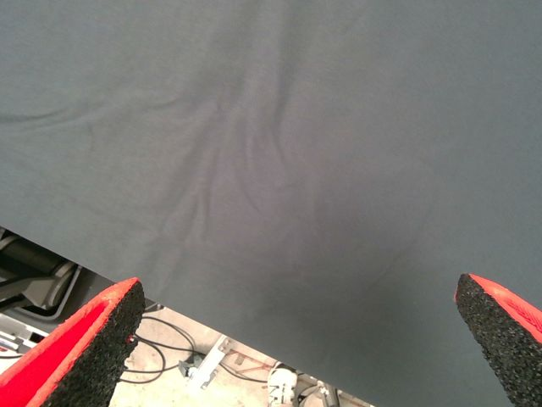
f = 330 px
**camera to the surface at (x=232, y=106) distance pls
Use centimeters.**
21.4

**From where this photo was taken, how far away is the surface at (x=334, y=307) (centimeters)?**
24.5

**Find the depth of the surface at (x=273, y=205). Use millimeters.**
229

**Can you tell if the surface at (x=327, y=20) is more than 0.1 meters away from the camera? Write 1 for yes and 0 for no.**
1

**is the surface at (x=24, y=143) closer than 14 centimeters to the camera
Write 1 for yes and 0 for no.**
0

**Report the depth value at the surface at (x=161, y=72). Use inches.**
8.1

